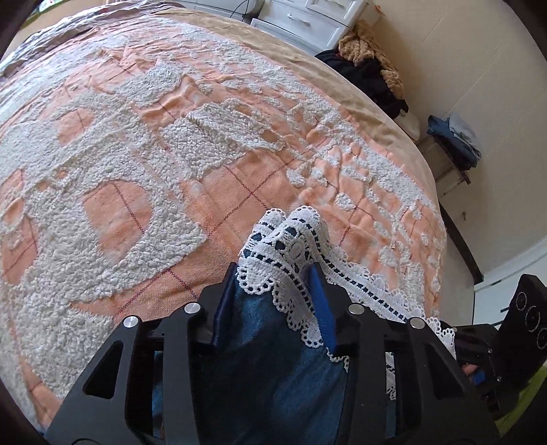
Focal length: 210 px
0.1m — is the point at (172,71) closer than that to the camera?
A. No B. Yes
A.
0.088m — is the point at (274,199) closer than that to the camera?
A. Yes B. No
B.
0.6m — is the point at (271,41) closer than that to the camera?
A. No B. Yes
B.
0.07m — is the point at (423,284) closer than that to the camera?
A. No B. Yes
A.
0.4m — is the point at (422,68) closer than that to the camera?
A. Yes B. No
B.
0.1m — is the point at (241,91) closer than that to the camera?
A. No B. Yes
A.
